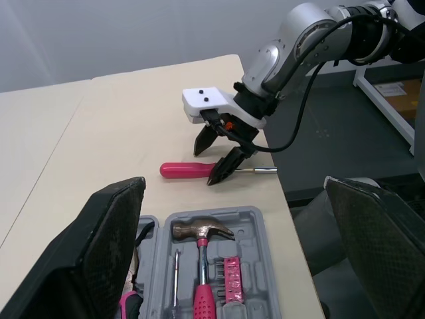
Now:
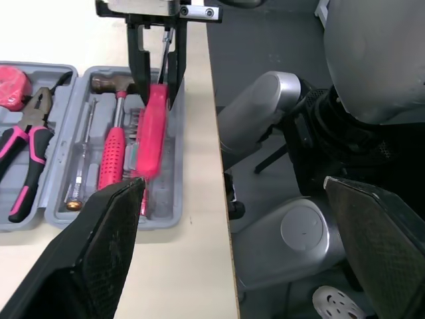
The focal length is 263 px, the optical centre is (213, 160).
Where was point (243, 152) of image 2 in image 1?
[326, 263]
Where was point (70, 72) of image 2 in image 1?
[152, 223]
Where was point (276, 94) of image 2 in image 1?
hidden
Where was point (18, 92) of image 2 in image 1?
hidden
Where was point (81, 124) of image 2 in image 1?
[168, 284]
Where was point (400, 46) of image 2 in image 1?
out of view
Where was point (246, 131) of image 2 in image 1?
[328, 244]
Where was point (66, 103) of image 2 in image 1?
[152, 260]
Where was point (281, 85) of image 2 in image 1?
hidden
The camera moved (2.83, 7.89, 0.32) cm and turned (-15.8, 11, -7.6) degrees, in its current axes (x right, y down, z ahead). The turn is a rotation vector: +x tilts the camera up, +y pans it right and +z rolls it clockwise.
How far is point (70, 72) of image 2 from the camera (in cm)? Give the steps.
Match in image 1: (152, 223)
Lens distortion: small
Corrected for the turn = (152, 223) rotated by (15.8, -11, 7.6) degrees = (94, 139)
Parallax in y = 139 - 72 = 67 px
Pixels from centre = 139 - 160 = -21 px
Depth = (focal length * move down - pixels from centre * move ahead) / parallax = (263 * 7.89 - (-21) * 0.32) / 67 = (2075.07 - (-6.72)) / 67 = 2081.79 / 67 = 31.1 cm
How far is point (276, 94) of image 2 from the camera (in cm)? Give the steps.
Match in image 1: hidden, so can't triangulate
Depth ~ 39.7 cm
